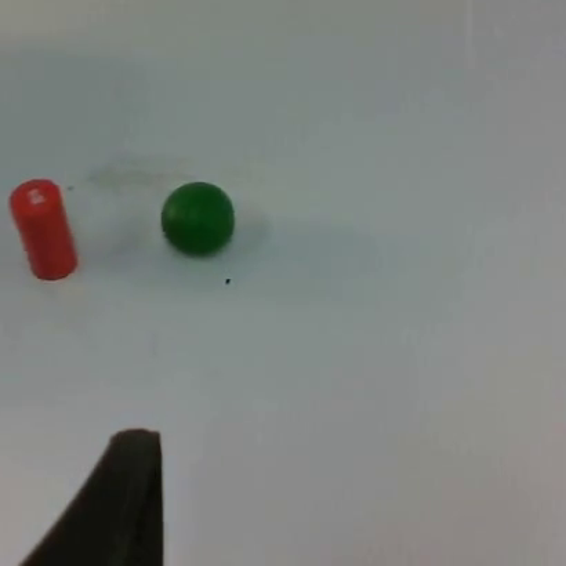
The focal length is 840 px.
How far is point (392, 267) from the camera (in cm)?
49.7
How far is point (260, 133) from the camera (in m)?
0.581
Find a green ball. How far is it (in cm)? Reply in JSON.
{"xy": [196, 210], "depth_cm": 48.5}
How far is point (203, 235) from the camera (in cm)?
48.7
